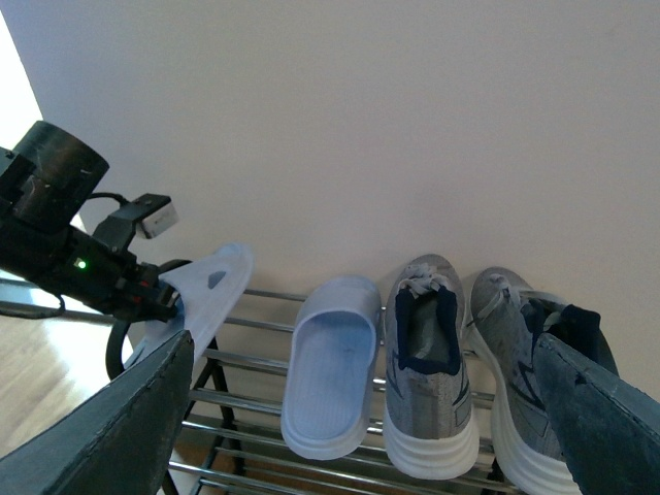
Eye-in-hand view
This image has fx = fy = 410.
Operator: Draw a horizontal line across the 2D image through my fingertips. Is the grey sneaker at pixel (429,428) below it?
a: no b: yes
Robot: b: yes
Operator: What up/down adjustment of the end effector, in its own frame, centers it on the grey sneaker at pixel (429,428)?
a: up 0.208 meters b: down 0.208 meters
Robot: b: down 0.208 meters
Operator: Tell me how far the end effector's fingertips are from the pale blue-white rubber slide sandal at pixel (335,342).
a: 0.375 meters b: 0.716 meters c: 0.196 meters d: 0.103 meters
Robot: a: 0.375 meters
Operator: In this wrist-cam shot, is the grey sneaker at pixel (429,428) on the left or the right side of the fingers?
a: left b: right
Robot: b: right
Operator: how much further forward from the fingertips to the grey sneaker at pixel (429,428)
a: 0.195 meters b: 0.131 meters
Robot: b: 0.131 meters
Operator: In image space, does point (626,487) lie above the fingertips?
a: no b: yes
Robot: a: no
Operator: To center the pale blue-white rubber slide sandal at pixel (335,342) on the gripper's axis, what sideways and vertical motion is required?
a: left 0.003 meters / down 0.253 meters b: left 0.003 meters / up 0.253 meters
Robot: a: left 0.003 meters / down 0.253 meters
